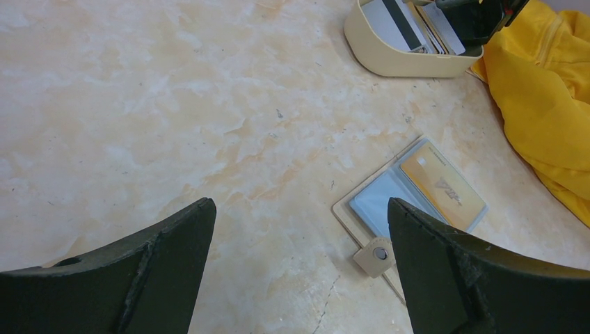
Ignoring left-right and up-down, how far ahead of the fingers along the gripper's axis is the yellow cloth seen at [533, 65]? Give it in metres. Answer: 0.253
The gripper needs to line up with the yellow cloth; what side-to-side move does that take? Give it in metres. Answer: right by 0.290
